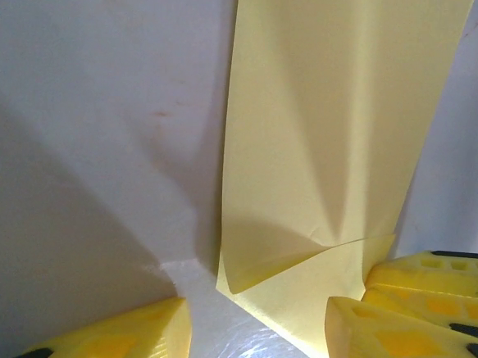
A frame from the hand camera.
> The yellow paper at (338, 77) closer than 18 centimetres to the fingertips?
yes
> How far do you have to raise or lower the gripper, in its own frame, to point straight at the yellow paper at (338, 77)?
up: 6.1 centimetres
